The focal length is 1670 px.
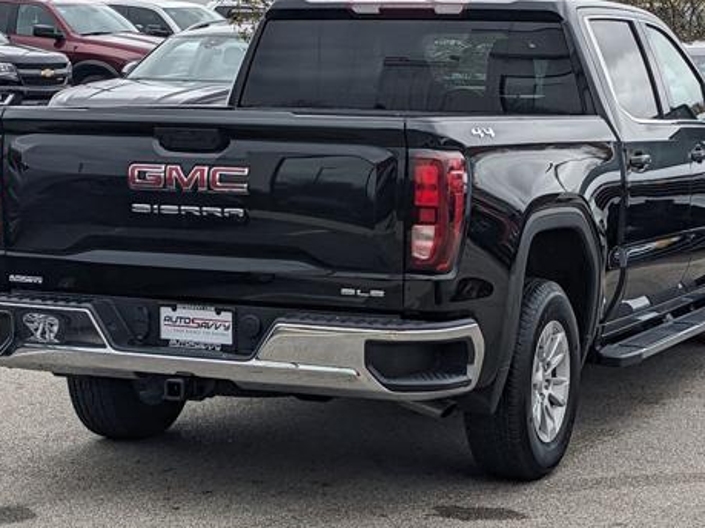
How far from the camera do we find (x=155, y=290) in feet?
20.1

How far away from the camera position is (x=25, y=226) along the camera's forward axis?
635 cm

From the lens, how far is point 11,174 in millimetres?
6340

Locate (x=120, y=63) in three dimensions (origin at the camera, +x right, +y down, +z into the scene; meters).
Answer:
(-3.53, -3.05, 25.40)

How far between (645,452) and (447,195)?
1936 mm

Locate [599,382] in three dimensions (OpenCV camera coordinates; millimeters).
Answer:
(1289, 620, 8663)

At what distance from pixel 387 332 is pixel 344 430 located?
188 cm

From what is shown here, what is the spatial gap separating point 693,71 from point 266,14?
2.39 metres

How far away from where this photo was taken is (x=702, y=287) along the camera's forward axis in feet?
28.3

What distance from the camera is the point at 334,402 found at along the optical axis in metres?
8.06

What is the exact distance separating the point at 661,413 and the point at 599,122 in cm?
156

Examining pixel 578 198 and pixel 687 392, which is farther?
pixel 687 392

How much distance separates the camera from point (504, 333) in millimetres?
6087

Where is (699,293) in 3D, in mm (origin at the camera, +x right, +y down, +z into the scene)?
(1794, 155, 8578)

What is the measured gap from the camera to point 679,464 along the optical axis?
6871 mm

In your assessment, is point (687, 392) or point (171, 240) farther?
point (687, 392)

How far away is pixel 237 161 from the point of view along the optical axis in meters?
5.93

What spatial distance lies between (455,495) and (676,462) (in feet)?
3.47

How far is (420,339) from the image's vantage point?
18.9 feet

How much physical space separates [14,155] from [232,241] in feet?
3.18

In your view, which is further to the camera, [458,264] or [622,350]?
[622,350]
